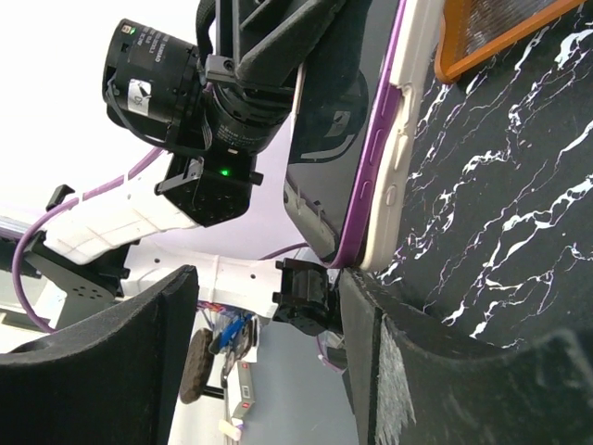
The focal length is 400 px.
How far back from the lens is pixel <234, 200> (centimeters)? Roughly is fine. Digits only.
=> 32
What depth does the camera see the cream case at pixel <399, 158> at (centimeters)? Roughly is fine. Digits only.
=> 12
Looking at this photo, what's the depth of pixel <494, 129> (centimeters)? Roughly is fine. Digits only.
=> 48
